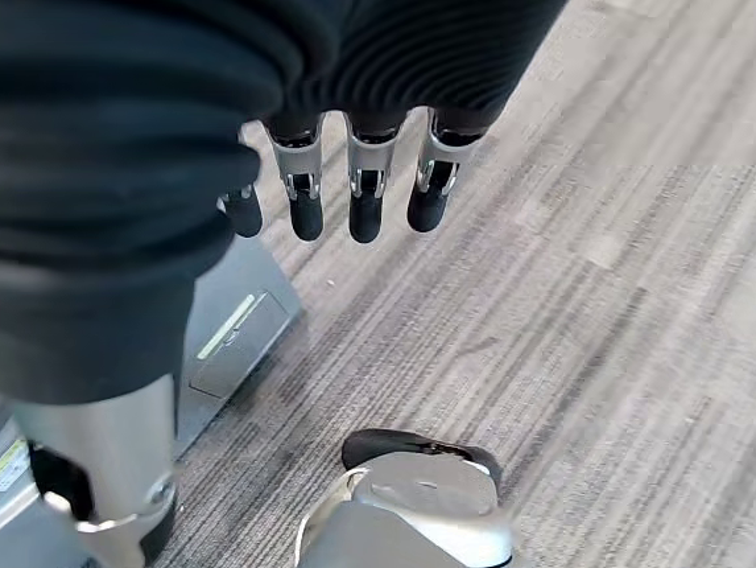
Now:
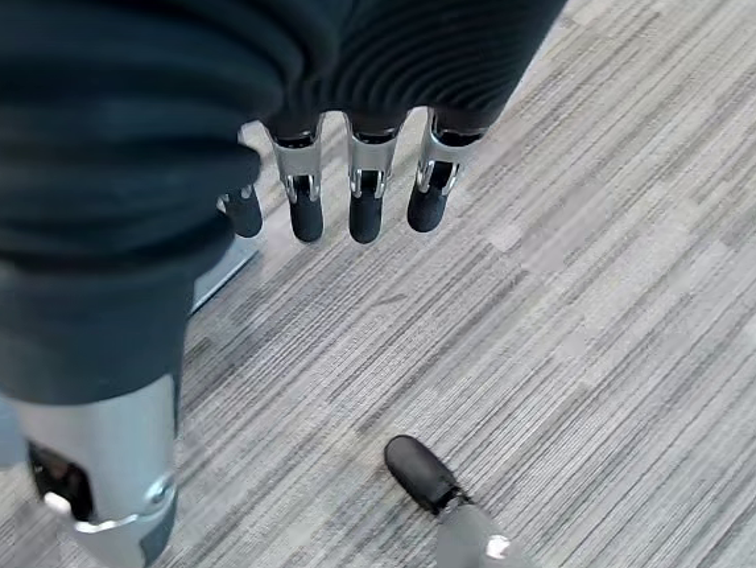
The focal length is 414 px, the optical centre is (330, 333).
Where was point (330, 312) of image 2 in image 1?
[404, 371]
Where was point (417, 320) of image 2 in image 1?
[520, 368]
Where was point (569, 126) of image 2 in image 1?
[644, 120]
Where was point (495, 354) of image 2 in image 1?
[635, 401]
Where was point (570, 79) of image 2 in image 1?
[629, 73]
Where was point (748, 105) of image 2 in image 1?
out of view
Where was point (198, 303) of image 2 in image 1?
[236, 382]
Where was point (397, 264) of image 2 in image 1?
[478, 302]
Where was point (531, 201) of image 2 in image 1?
[625, 207]
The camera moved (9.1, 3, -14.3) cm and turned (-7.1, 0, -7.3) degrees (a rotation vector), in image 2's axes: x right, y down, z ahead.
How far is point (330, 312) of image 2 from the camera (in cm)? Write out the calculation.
In image 1: (404, 371)
Lens distortion: small
Corrected for the turn = (404, 371) rotated by (7.1, 0, 7.3) degrees = (401, 329)
Disparity in x = 401 - 330 = 71 px
Pixels from centre = 401 - 330 = 71 px
Depth = (focal length * move right - pixels from centre * move ahead) / disparity = (414 * 9.1 - 71 * (-14.3)) / 71 = (3767.4 - (-1015.3)) / 71 = 4782.7 / 71 = 67.4 cm
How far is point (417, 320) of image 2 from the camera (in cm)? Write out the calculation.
In image 1: (520, 368)
Lens distortion: small
Corrected for the turn = (520, 368) rotated by (7.1, 0, 7.3) degrees = (516, 340)
Disparity in x = 516 - 417 = 99 px
Pixels from centre = 516 - 330 = 186 px
Depth = (focal length * move right - pixels from centre * move ahead) / disparity = (414 * 9.1 - 186 * (-14.3)) / 99 = (3767.4 - (-2659.8)) / 99 = 6427.2 / 99 = 64.9 cm
